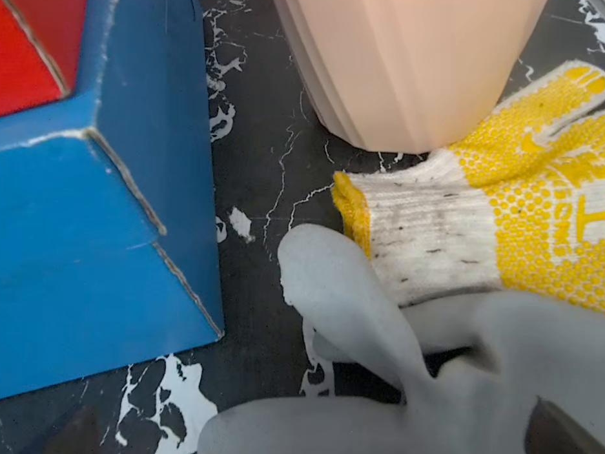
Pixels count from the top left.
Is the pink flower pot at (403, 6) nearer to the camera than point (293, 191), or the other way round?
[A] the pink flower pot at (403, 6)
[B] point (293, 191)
[A] the pink flower pot at (403, 6)
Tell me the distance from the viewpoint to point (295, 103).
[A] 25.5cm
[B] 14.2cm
[A] 25.5cm
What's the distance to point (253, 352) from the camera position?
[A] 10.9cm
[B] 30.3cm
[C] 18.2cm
[C] 18.2cm
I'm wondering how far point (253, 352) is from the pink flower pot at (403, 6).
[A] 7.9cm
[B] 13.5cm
[B] 13.5cm
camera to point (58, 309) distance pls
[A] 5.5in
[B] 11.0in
[A] 5.5in
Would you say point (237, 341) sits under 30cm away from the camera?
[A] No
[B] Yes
[B] Yes
